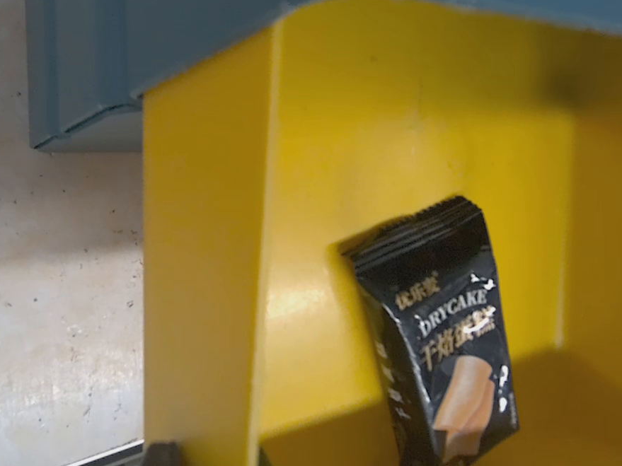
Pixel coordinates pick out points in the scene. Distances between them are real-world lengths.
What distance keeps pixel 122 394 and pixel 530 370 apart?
0.639 feet

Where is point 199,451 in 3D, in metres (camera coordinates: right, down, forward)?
(-0.019, 0.033, 0.079)

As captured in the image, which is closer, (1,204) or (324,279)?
(324,279)

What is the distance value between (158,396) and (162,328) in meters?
0.01

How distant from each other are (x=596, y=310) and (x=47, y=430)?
0.25 metres

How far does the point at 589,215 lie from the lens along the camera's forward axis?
21.6 centimetres

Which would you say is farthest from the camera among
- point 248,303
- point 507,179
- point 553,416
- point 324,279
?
point 553,416

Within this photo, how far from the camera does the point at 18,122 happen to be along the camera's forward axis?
209mm

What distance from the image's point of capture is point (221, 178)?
0.218 ft

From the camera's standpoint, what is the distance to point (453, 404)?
168mm

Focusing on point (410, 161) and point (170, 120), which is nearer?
point (170, 120)

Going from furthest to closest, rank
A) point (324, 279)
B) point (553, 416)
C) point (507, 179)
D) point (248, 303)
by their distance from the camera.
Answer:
point (553, 416) → point (507, 179) → point (324, 279) → point (248, 303)

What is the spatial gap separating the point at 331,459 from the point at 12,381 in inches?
6.52

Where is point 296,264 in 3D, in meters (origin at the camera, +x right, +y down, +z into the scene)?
(-0.006, 0.009, 0.147)

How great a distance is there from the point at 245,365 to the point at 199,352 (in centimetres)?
1.4

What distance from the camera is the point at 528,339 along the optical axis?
219 mm

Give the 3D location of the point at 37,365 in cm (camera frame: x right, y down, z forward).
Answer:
(-14.2, 6.6, 22.9)

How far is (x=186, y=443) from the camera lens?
8.3cm

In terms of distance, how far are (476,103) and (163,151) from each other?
135mm

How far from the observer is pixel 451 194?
18.1cm

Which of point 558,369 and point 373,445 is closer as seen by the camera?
point 373,445

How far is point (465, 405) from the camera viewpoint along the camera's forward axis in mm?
171

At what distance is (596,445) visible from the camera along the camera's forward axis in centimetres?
21.5
